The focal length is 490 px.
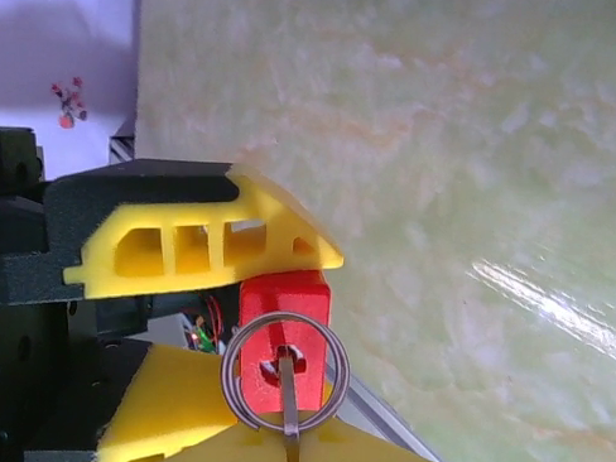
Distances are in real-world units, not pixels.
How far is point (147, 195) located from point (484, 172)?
181 millimetres

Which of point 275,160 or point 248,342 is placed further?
point 275,160

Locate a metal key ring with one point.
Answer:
[282, 371]

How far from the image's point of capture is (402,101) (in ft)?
0.893

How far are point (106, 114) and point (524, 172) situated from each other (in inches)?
23.86

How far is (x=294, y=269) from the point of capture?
11.8 cm

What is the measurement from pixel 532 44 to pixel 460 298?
4.80 inches

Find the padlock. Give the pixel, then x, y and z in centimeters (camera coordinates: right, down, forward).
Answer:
[285, 307], at (-0.5, 1.7, 11.1)

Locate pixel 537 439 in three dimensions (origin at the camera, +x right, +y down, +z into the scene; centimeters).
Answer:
(10.6, 9.7, 22.9)

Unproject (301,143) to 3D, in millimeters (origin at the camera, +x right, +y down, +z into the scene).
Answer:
(-5, -61, 347)

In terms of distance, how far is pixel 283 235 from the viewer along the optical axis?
11.5cm

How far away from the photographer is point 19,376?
10.9cm

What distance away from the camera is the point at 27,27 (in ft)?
1.891

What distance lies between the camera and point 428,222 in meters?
0.266

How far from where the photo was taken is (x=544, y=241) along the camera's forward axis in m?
0.218

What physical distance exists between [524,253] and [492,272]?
0.062ft

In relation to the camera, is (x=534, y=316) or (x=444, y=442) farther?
(x=444, y=442)

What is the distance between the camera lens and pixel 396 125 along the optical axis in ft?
0.910

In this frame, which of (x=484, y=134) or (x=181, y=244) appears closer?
(x=181, y=244)
